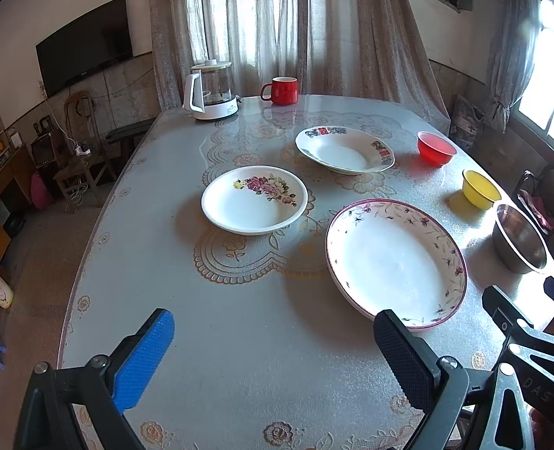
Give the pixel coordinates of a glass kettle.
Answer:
(211, 91)

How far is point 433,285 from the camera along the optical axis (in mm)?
257

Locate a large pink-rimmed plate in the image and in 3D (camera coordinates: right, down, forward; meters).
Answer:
[395,259], at (0.158, 0.044, 0.290)

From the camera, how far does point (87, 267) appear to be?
279 millimetres

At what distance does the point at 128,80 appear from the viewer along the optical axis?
1.423m

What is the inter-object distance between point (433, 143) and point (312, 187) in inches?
15.37

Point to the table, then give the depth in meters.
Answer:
(236,357), 0.209 meters

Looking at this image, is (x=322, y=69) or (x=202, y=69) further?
(x=322, y=69)

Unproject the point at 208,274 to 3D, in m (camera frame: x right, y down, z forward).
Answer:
(-0.083, 0.060, 0.278)

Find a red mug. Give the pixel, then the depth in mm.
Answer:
(283, 90), 672 mm

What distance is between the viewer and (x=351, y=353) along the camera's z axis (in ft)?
0.691

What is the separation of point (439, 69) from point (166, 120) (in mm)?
2657

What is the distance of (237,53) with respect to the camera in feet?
4.711

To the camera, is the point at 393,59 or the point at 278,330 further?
the point at 393,59

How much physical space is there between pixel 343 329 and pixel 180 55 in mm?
1950

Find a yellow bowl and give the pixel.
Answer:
(480, 188)

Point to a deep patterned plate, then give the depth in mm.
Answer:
(344, 155), 477 mm

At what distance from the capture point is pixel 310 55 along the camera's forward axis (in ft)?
4.953

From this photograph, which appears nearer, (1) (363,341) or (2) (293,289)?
(1) (363,341)

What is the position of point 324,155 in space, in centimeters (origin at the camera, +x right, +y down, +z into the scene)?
(9.6, -14.3, 46.8)

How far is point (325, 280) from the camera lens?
273 millimetres

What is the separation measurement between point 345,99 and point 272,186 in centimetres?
64.1

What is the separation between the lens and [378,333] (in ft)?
0.322
